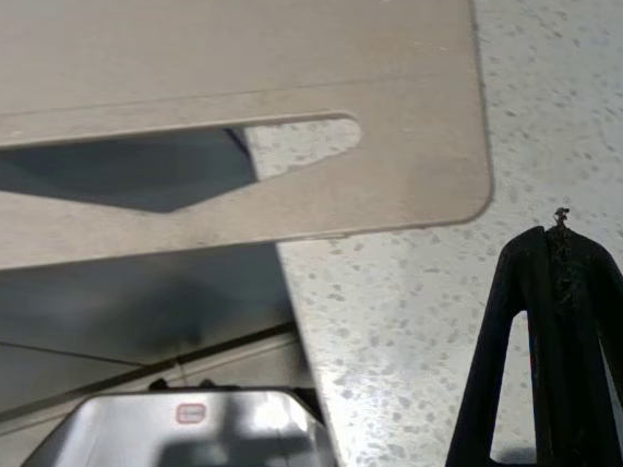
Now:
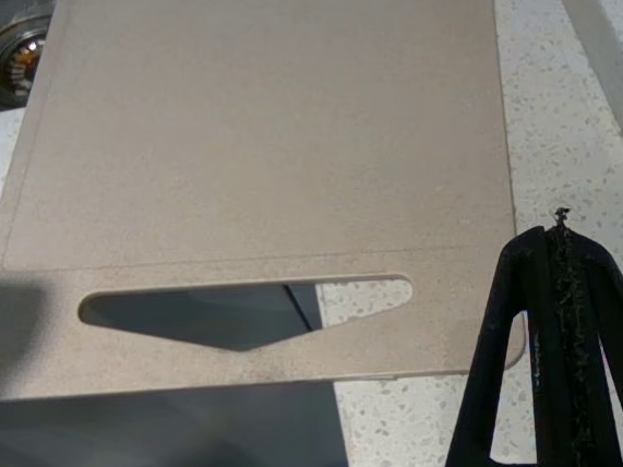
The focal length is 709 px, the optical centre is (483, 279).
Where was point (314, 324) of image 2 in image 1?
[253, 171]
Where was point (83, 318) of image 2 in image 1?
out of view
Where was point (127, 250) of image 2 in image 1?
[10, 94]
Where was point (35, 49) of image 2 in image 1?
out of view
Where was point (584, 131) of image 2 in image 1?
out of view
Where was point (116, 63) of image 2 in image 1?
out of view
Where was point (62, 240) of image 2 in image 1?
out of view
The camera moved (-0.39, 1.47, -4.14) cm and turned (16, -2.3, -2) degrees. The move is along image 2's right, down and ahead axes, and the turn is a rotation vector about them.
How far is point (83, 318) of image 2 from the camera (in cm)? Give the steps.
Same point in image 1: out of view, so can't triangulate
Depth by eye ≈ 33.0 cm
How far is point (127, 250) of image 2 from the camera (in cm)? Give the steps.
Same point in image 1: (10, 94)
Lens distortion: small
Without the rotation = (10, 94) rotated by (-16, 2.3, 2) degrees = (68, 283)
Disparity in x = 68 - 127 = -59 px
Pixels from centre = 68 - 483 = -415 px
Depth = (focal length × move right - pixels from centre × move ahead) / disparity = (709 × (-0.39) - (-415) × (-4.14)) / (-59) = (-276.51 - 1718.1) / (-59) = -1994.61 / (-59) = 33.8 cm
